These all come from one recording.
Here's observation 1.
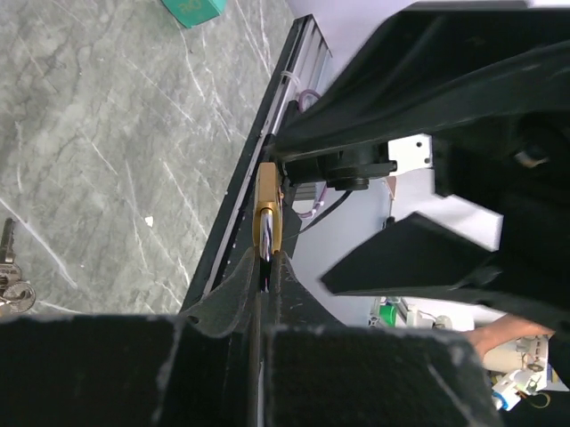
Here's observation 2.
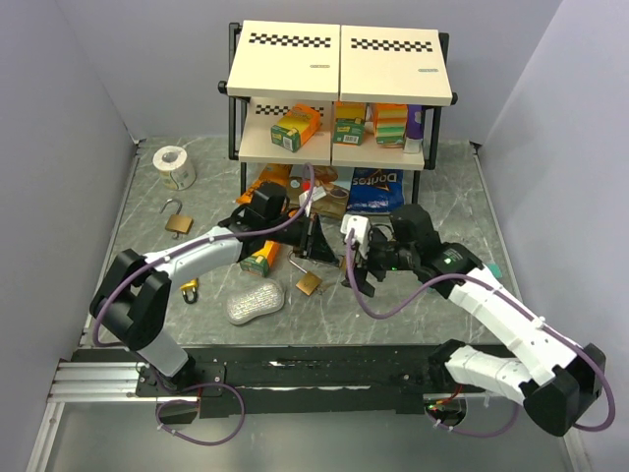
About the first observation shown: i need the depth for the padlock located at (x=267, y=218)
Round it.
0.14 m
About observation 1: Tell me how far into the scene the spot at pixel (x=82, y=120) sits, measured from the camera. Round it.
0.26 m
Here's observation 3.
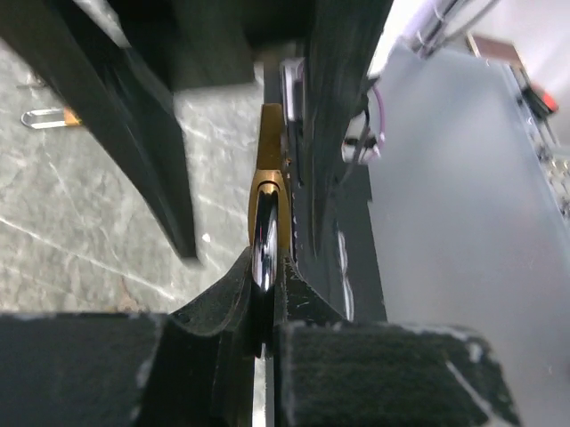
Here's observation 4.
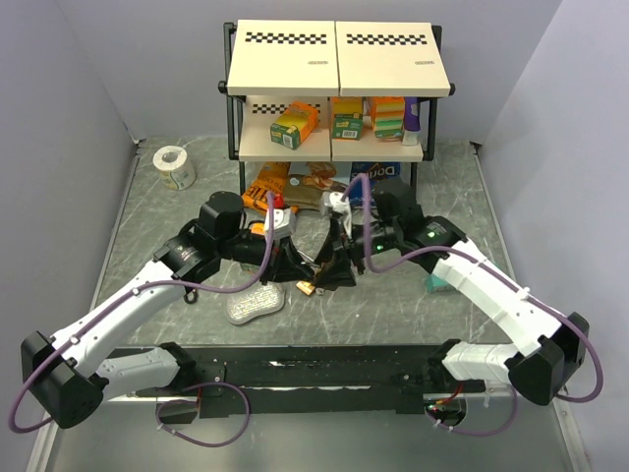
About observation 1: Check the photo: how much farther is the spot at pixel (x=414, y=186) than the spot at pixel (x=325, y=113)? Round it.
0.94 m
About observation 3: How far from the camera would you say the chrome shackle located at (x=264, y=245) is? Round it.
0.11 m
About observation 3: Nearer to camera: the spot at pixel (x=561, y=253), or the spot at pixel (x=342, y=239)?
the spot at pixel (x=342, y=239)
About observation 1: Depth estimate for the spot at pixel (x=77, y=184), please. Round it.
0.26 m
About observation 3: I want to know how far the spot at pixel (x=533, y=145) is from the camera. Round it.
0.68 m
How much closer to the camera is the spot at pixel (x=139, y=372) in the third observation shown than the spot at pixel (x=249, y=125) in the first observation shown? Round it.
0.41 m
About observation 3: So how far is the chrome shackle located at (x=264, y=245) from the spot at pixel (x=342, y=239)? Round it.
0.37 m
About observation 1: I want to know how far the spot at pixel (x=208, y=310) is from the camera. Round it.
0.08 m
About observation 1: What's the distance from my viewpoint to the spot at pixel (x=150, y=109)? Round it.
0.32 m
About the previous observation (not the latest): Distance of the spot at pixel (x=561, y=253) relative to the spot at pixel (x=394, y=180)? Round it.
0.31 m
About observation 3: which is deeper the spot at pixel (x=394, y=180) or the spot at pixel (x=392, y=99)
the spot at pixel (x=392, y=99)
